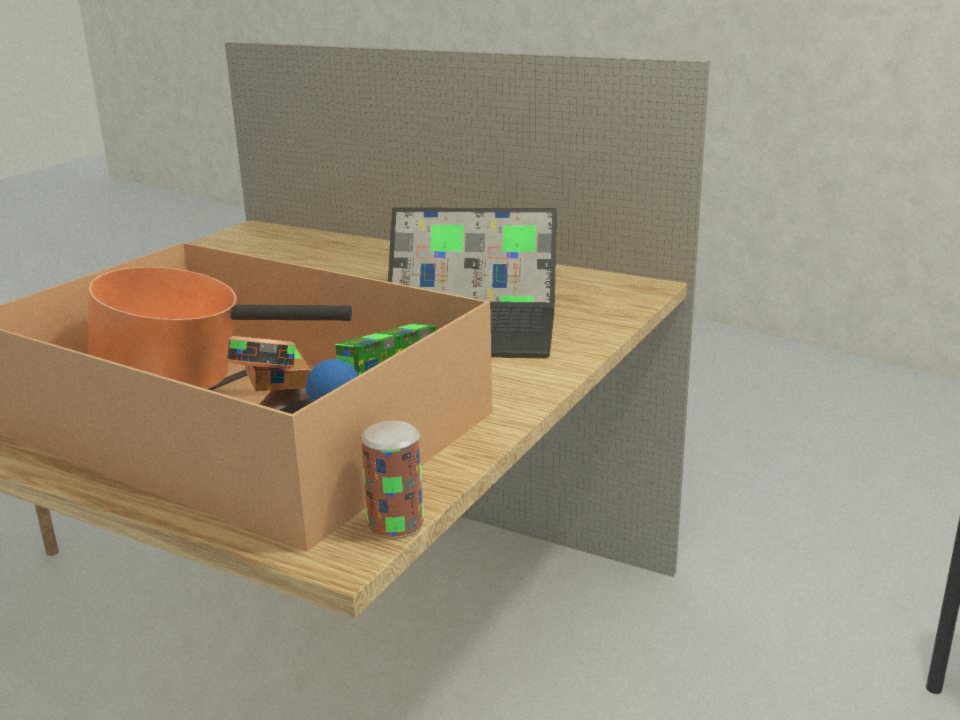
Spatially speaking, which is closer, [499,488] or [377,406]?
[377,406]

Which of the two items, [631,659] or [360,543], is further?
[631,659]

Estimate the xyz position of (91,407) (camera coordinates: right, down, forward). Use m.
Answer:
(-0.490, 0.060, 1.257)

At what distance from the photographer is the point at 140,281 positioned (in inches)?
58.67

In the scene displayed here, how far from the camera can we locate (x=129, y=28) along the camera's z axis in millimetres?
5350

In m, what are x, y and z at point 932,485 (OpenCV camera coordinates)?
(1.143, 0.317, 2.517)

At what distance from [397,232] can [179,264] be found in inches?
15.75

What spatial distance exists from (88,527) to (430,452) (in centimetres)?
146.2

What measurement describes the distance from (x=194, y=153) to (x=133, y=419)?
14.505 feet

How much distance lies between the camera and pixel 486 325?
1.369 meters

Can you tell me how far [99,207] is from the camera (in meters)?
5.289

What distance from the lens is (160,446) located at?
3.957 feet

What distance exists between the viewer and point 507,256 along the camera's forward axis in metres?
1.811

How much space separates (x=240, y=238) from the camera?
89.64 inches

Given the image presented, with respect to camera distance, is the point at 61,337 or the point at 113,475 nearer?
the point at 113,475

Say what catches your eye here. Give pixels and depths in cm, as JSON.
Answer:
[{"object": "pot", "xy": [177, 339], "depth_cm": 134.8}, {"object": "laptop", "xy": [485, 267], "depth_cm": 181.1}]

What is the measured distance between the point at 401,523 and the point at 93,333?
0.550m

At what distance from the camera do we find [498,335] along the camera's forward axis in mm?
1670
